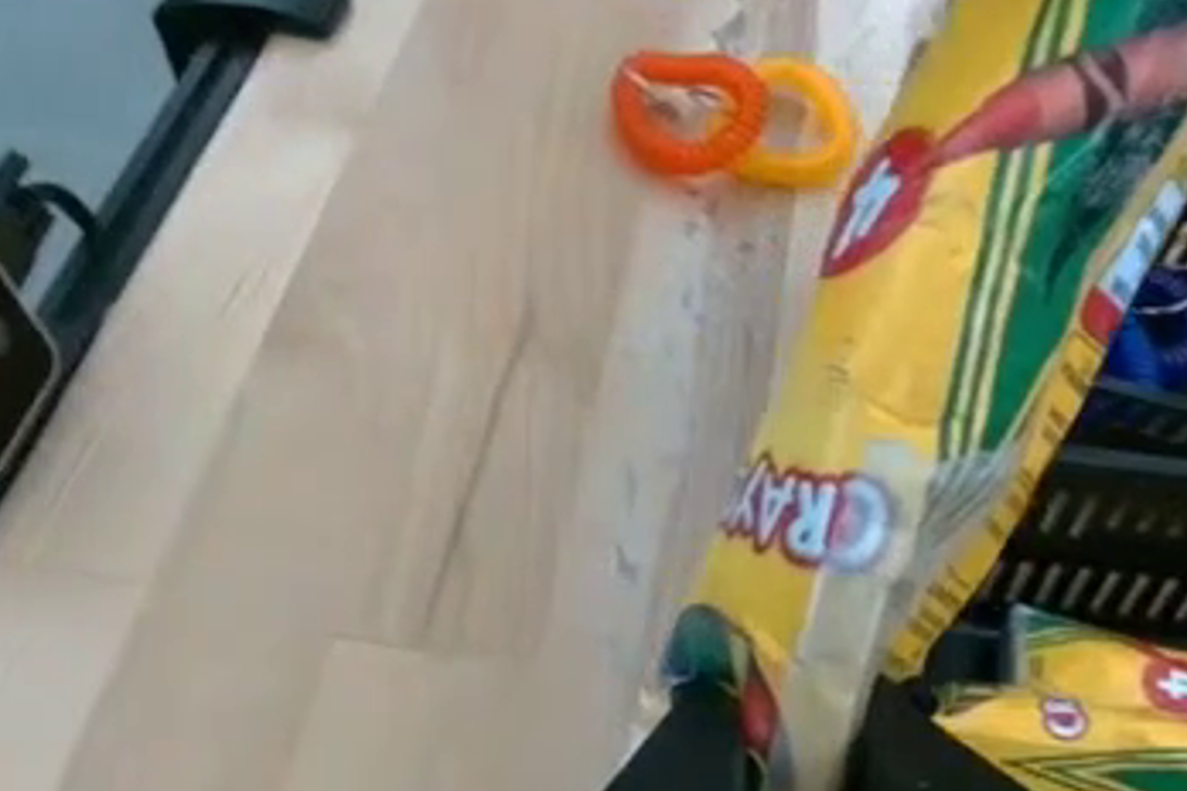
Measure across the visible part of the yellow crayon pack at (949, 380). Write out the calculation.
Physical size ≈ 2.6 cm
Edge pixels: (813, 312), (1063, 437)
Size in pixels = √((1063 - 813)² + (437 - 312)²) = 280 px
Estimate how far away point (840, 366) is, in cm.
9.4
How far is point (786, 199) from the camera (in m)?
0.349
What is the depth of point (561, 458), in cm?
28.9
